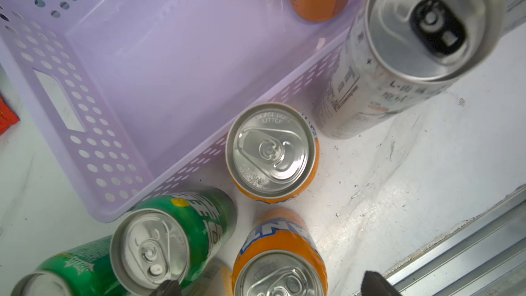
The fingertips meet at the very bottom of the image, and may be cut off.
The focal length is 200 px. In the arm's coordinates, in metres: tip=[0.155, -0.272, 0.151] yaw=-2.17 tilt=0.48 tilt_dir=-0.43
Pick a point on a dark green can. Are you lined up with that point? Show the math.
Dark green can: pixel (179, 227)
Going straight down, the gripper lands at: (260, 261)
Offset right in the picture ≈ -0.052 m
Offset up in the picture ≈ 0.017 m
Picture right, in the arm's axes = (cos(yaw), sin(yaw)) = (cos(-2.17), sin(-2.17)) = (-0.564, -0.826)
Picture up, in the arm's axes = (-sin(yaw), cos(yaw)) = (0.826, -0.564)
Move = offset right · picture right + offset up · picture up = -0.052 · (-0.564, -0.826) + 0.017 · (0.826, -0.564) = (0.043, 0.033) m
Target = tip + move = (0.155, -0.272) + (0.043, 0.033) = (0.198, -0.239) m
Distance to move = √(0.043² + 0.033²) = 0.054 m
Lined up (within 0.02 m)? 0.054 ≥ 0.02, so no
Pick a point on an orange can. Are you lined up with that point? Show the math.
Orange can: pixel (316, 3)
Going straight down, the gripper lands at: (260, 261)
Offset right in the picture ≈ 0.049 m
Offset up in the picture ≈ 0.201 m
Picture right, in the arm's axes = (cos(yaw), sin(yaw)) = (cos(-2.17), sin(-2.17)) = (-0.564, -0.826)
Picture up, in the arm's axes = (-sin(yaw), cos(yaw)) = (0.826, -0.564)
Move = offset right · picture right + offset up · picture up = 0.049 · (-0.564, -0.826) + 0.201 · (0.826, -0.564) = (0.138, -0.154) m
Target = tip + move = (0.155, -0.272) + (0.138, -0.154) = (0.293, -0.426) m
Distance to move = √(0.138² + (-0.154)²) = 0.207 m
Lined up (within 0.02 m)? 0.207 ≥ 0.02, so no
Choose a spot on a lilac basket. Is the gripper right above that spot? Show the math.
Lilac basket: pixel (158, 61)
Going straight down, the gripper lands at: (260, 261)
Offset right in the picture ≈ -0.126 m
Offset up in the picture ≈ 0.171 m
Picture right, in the arm's axes = (cos(yaw), sin(yaw)) = (cos(-2.17), sin(-2.17)) = (-0.564, -0.826)
Picture up, in the arm's axes = (-sin(yaw), cos(yaw)) = (0.826, -0.564)
Move = offset right · picture right + offset up · picture up = -0.126 · (-0.564, -0.826) + 0.171 · (0.826, -0.564) = (0.212, 0.008) m
Target = tip + move = (0.155, -0.272) + (0.212, 0.008) = (0.367, -0.264) m
Distance to move = √(0.212² + 0.008²) = 0.212 m
Lined up (within 0.02 m)? 0.212 ≥ 0.02, so no
